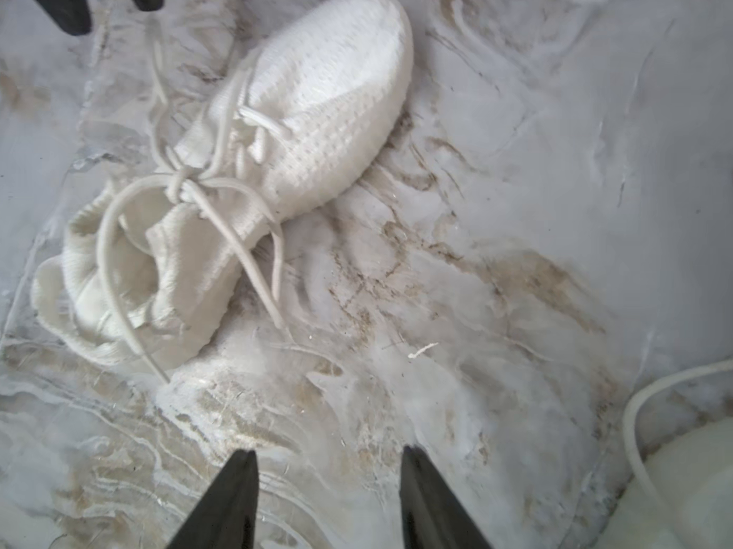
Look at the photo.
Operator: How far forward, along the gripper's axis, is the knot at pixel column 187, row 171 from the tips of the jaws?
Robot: 0.097 m
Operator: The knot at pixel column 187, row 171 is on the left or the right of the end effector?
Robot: Left
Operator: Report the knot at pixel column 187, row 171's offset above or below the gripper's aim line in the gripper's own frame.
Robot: Up by 0.052 m
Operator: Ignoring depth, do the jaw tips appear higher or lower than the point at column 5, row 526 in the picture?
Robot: Higher
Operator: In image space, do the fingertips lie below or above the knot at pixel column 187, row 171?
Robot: Below
